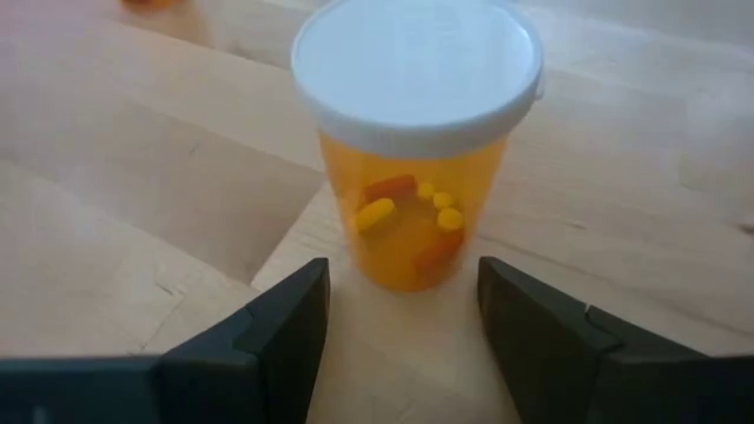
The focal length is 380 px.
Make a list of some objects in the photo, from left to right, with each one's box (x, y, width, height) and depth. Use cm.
- orange pill bottle: [292, 0, 251, 291], 5.9 cm
- yellow pill: [352, 198, 44, 34], 7.9 cm
- red pill: [363, 174, 54, 29], 7.0 cm
- red pill: [414, 231, 50, 42], 9.5 cm
- yellow pill: [417, 183, 18, 17], 7.1 cm
- yellow pill: [434, 192, 21, 18], 7.5 cm
- yellow pill: [437, 207, 27, 25], 8.1 cm

